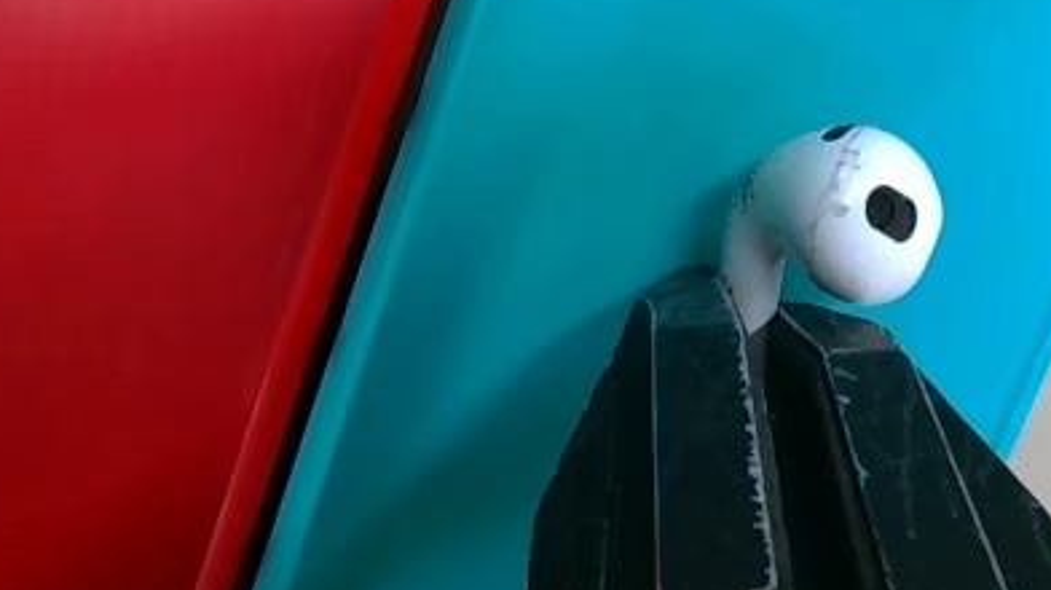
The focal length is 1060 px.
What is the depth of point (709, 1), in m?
0.098
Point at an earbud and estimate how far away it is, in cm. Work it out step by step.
Position in the image: (840, 205)
Endpoints: (809, 135), (845, 300)
Size in the image = √((845 - 809)² + (300 - 135)²) = 169 px
Actual size ≈ 1.4 cm
Depth = focal length · actual size / size in the image = 1060 · 1.4 / 169 = 8.8 cm
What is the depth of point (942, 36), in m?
0.107
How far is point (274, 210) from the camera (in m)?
0.092
